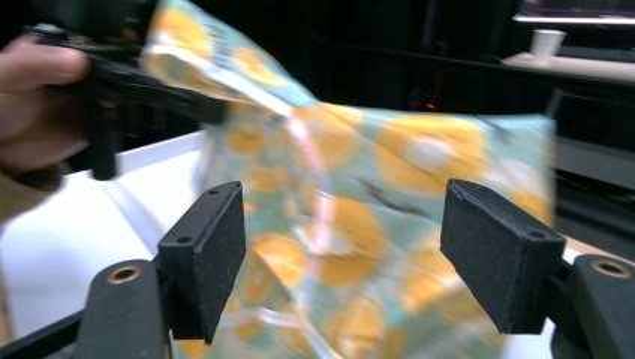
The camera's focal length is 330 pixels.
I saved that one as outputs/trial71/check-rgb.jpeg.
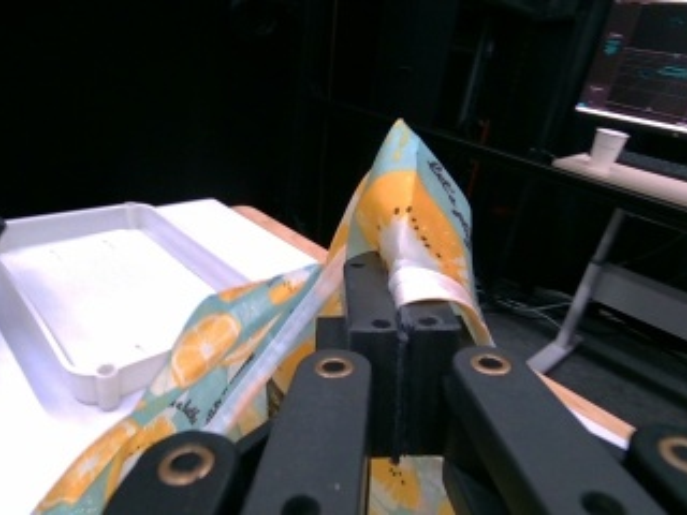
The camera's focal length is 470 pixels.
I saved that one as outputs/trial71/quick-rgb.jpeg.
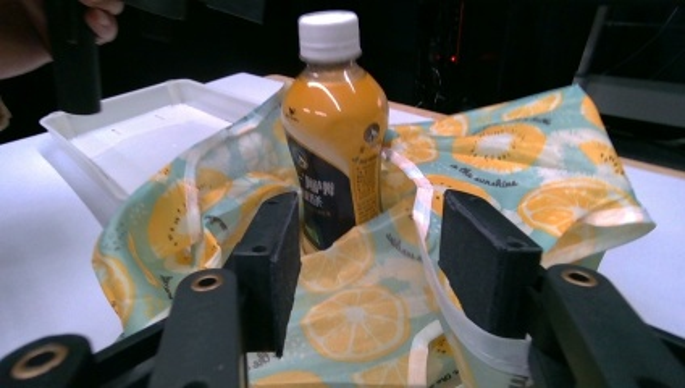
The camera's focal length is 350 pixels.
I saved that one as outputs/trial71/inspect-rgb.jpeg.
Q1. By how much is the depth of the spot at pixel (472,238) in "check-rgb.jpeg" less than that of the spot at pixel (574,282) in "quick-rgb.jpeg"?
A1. 192cm

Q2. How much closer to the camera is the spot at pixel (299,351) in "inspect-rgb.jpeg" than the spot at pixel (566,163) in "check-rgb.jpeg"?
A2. 129cm

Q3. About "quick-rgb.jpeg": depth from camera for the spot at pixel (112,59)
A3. Approx. 122cm

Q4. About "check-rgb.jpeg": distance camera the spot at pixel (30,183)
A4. Approx. 27cm

